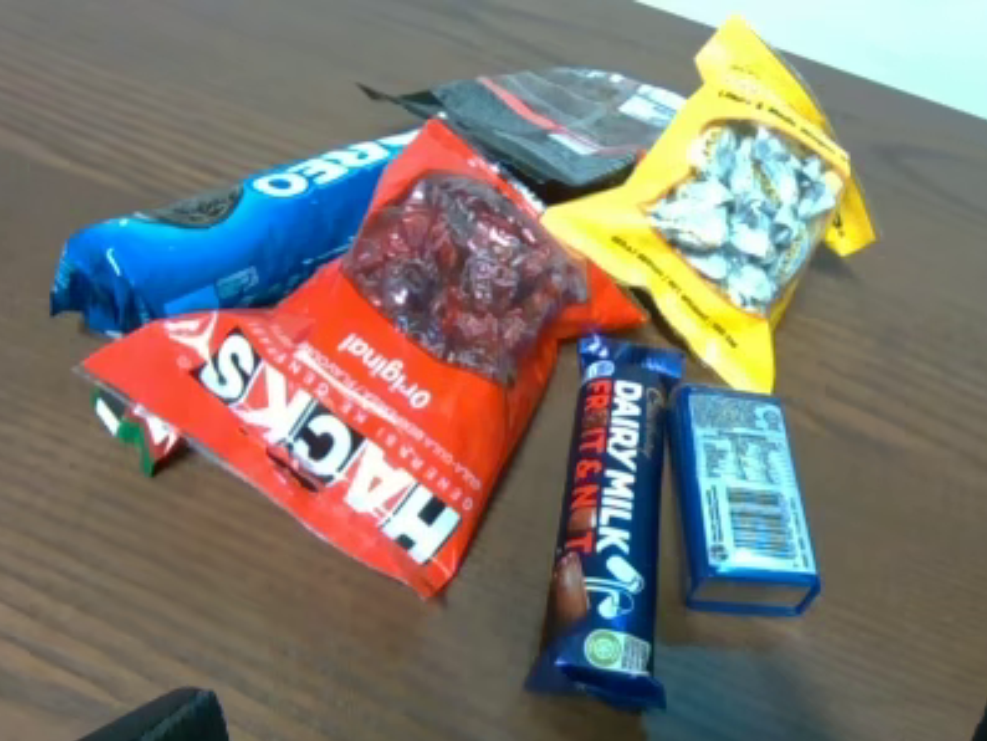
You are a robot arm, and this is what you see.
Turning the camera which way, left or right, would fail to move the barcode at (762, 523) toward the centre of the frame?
left
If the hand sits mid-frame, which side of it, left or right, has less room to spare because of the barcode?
right
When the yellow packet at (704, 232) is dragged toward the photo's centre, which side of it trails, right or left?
right
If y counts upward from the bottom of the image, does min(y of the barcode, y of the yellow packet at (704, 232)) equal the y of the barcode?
yes
